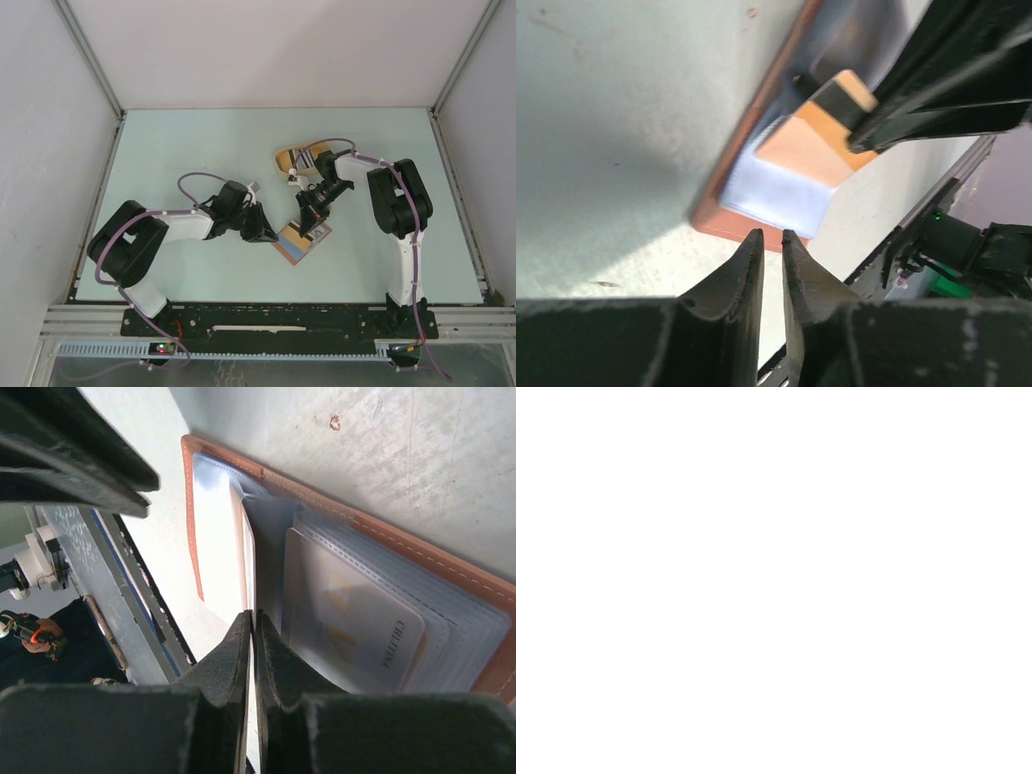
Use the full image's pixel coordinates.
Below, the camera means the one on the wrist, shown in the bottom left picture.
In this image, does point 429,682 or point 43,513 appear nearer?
point 429,682

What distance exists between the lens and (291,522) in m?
0.123

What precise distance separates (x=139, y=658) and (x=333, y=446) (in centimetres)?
51.1

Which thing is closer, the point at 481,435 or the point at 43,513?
the point at 481,435

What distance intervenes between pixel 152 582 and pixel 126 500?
0.187 metres

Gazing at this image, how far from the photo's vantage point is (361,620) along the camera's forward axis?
0.103 metres

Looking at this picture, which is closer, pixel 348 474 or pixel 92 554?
pixel 348 474

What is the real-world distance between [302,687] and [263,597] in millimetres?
70

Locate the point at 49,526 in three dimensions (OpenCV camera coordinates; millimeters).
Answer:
(-480, -123, 794)

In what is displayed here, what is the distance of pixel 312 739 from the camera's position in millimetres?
31

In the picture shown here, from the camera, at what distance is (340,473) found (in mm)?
107

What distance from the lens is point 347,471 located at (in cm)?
10.4

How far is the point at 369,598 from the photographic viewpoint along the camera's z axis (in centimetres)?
9.8

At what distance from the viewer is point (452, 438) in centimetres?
7.9

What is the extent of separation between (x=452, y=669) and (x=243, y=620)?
0.069m

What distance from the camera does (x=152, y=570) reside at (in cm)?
30.6

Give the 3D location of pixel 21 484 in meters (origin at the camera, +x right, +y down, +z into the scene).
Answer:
(-0.100, -0.040, 0.145)
